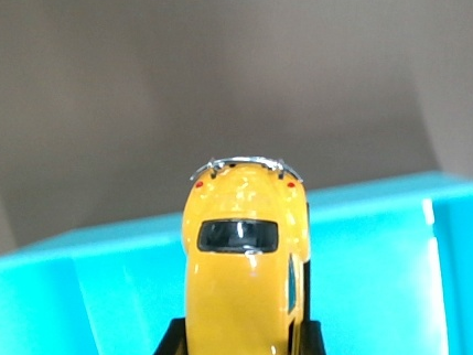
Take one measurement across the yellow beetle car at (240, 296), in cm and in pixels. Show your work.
Actual size ≈ 3.9 cm
Opposite edges: (186, 296), (304, 296)
Apparent size = 304 - 186 = 118 px
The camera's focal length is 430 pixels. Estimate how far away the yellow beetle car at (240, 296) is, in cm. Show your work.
Depth = focal length × actual size / apparent size = 430 × 3.9 / 118 = 14.2 cm
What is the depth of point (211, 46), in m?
0.306
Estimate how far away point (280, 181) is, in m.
0.147
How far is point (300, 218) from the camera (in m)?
0.145
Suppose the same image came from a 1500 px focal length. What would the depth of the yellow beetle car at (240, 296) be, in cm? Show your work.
Depth = focal length × actual size / apparent size = 1500 × 3.9 / 118 = 49.6 cm
